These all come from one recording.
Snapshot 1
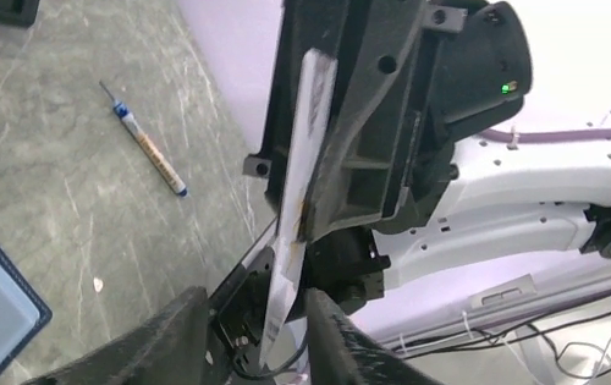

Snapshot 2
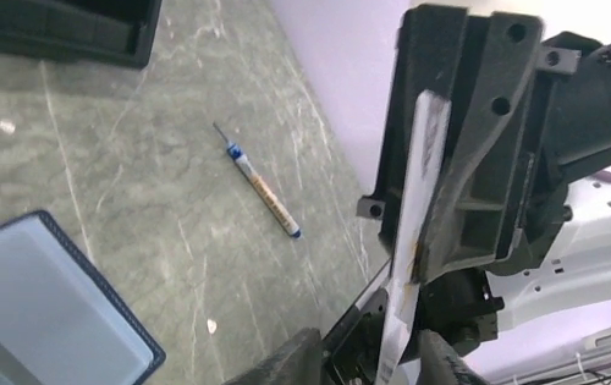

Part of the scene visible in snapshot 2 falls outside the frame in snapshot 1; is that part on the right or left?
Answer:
left
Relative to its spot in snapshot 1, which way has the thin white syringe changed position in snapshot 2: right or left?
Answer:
right
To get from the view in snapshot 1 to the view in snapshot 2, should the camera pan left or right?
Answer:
left
